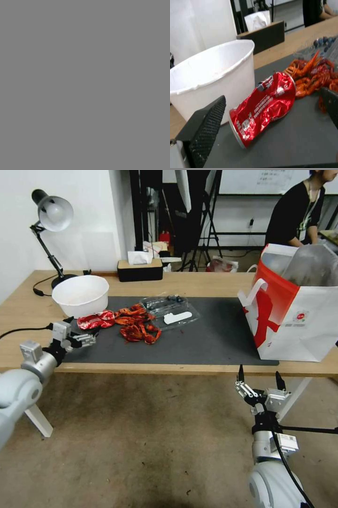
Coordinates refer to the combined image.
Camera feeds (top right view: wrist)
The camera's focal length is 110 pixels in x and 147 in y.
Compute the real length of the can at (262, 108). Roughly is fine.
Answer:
around 13 centimeters
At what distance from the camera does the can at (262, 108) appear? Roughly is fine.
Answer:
It's about 19 centimeters away.
